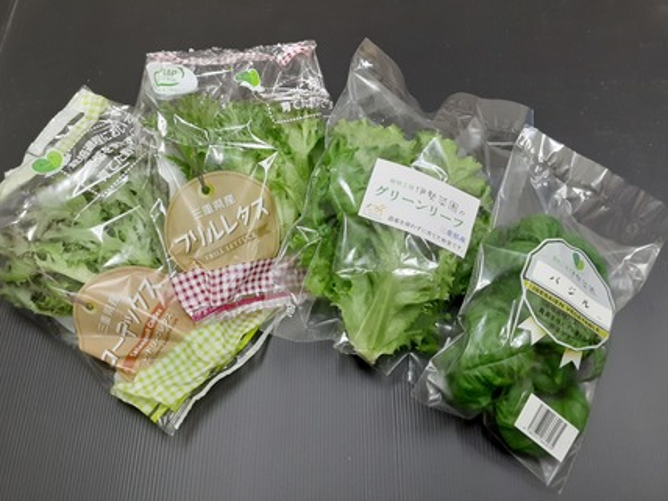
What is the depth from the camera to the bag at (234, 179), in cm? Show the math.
Edge pixels: (209, 49), (209, 288)
Real span parallel to the image plane ≈ 22.9 cm
Apparent span = 288 - 49 = 239 px
Focal length ≈ 580 px
Depth = focal length × real span / apparent span = 580 × 22.9 / 239 = 55.6 cm
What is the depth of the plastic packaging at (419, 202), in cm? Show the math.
Edge pixels: (388, 57), (276, 336)
Real span parallel to the image plane ≈ 28.6 cm
Apparent span = √((388 - 276)² + (336 - 57)²) = 301 px
Depth = focal length × real span / apparent span = 580 × 28.6 / 301 = 55.1 cm
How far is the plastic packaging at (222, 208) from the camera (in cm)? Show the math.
Edge pixels: (215, 49), (184, 411)
Real span parallel to the image plane ≈ 34.9 cm
Apparent span = √((215 - 184)² + (411 - 49)²) = 363 px
Depth = focal length × real span / apparent span = 580 × 34.9 / 363 = 55.8 cm
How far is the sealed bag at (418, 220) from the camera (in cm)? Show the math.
Edge pixels: (392, 59), (282, 338)
Real span parallel to the image plane ≈ 28.5 cm
Apparent span = √((392 - 282)² + (338 - 59)²) = 300 px
Depth = focal length × real span / apparent span = 580 × 28.5 / 300 = 55.1 cm
